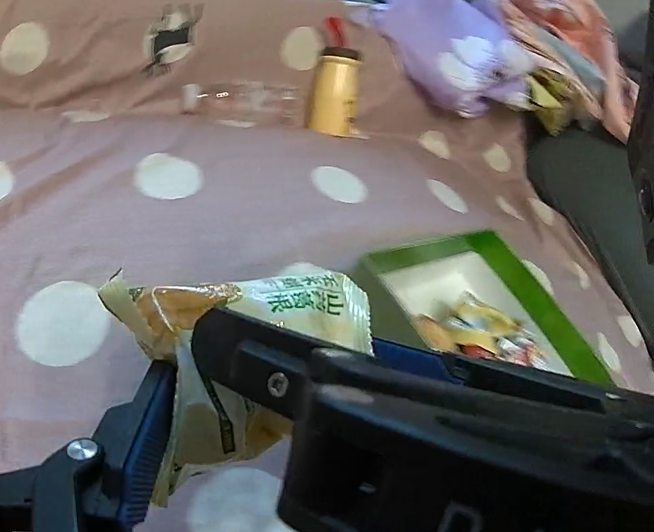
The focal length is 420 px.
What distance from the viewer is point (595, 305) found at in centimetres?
61.8

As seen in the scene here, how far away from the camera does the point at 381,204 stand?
0.500 m

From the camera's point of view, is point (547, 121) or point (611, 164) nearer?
point (611, 164)

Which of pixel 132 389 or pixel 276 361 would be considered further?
pixel 132 389

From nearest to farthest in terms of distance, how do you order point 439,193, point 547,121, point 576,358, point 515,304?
point 576,358
point 515,304
point 439,193
point 547,121

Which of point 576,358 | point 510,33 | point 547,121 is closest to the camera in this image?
point 576,358

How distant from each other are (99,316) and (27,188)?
156mm

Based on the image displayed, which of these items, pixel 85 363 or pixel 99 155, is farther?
pixel 99 155

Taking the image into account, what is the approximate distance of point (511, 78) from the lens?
0.643 metres

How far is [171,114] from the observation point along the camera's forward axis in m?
0.474

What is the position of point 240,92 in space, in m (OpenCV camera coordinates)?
(-0.113, -0.240, 0.526)

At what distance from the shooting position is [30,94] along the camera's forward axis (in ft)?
1.308

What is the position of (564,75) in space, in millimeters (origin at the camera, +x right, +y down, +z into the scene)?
(493, -373, 667)

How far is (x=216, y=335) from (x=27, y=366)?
202 mm

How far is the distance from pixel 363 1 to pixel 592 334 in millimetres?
678

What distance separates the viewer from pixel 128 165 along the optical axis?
37.1cm

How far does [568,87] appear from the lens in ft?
2.243

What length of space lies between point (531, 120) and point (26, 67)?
0.988 m

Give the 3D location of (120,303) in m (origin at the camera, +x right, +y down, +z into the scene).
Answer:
(-0.063, 0.011, 0.114)

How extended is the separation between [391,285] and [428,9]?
0.558 metres

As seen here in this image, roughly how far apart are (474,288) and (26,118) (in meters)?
0.553

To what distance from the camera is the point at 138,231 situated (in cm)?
32.3

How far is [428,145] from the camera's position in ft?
2.377
